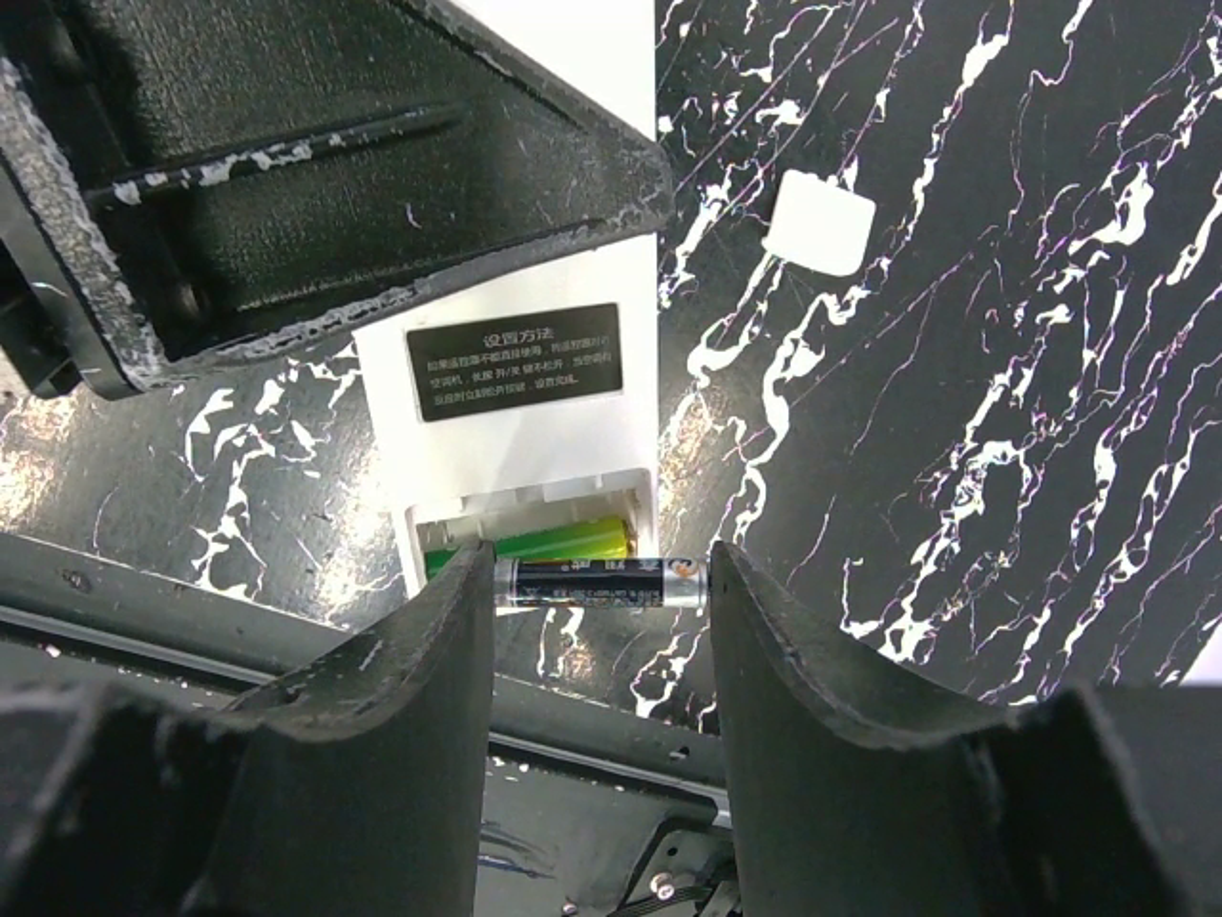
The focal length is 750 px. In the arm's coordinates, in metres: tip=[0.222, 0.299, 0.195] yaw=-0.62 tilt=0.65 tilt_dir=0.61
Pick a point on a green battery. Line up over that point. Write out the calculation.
Green battery: pixel (600, 539)
Spot straight below the gripper: (609, 563)
Error right in the picture ≈ 0.001 m
Error up in the picture ≈ 0.002 m
Picture right, in the arm's axes = (cos(yaw), sin(yaw)) = (cos(-0.62), sin(-0.62)) = (0.814, -0.581)
Picture up, in the arm's axes = (-sin(yaw), cos(yaw)) = (0.581, 0.814)
Move = error right * picture right + error up * picture up = 0.001 * (0.814, -0.581) + 0.002 * (0.581, 0.814) = (0.002, 0.001) m
Goal = tip + move = (0.222, 0.299) + (0.002, 0.001) = (0.224, 0.300) m
Length of the move = sqrt(0.002^2 + 0.001^2) = 0.002 m
Lined up already (within 0.02 m)? 0.002 < 0.02, so yes
